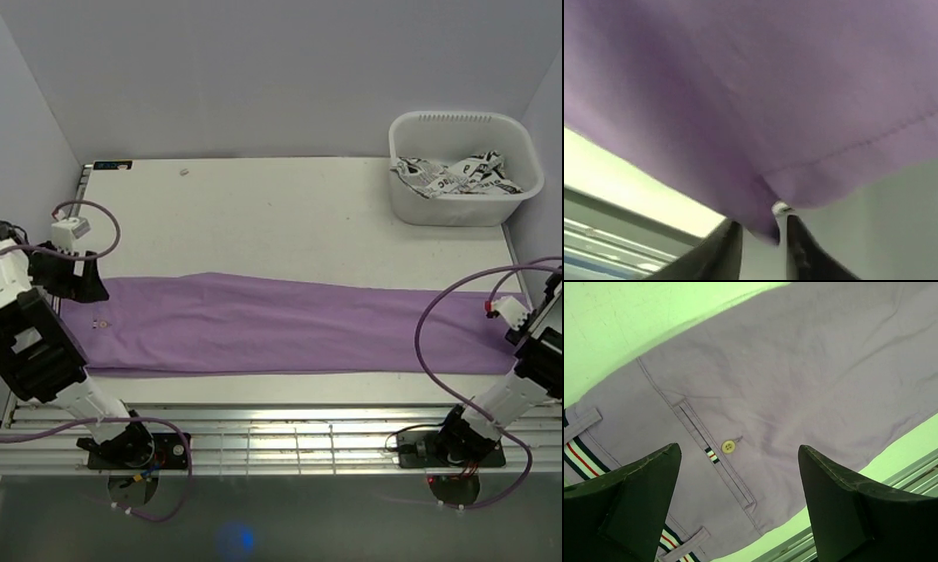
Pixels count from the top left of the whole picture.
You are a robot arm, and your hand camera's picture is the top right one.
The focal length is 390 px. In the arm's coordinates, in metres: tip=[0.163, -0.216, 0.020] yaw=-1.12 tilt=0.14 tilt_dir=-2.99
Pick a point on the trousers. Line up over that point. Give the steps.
Trousers: at (809, 55)
Where the gripper would land: (764, 210)
Offset right in the picture ~ 0.013 m
Offset up in the picture ~ 0.066 m
Picture right, in the arm's axes = (cos(yaw), sin(yaw)) = (cos(-1.12), sin(-1.12)) = (0.436, -0.900)
Picture up, in the arm's axes = (-sin(yaw), cos(yaw)) = (0.900, 0.436)
Move = offset right * picture right + offset up * picture up = 0.013 * (0.436, -0.900) + 0.066 * (0.900, 0.436) = (0.065, 0.017) m
New position = tip + move = (0.163, -0.216) + (0.065, 0.017) = (0.228, -0.199) m
Length of the move = sqrt(0.065**2 + 0.017**2) = 0.067 m
Already lined up (within 0.02 m)? 0.067 >= 0.02, so no
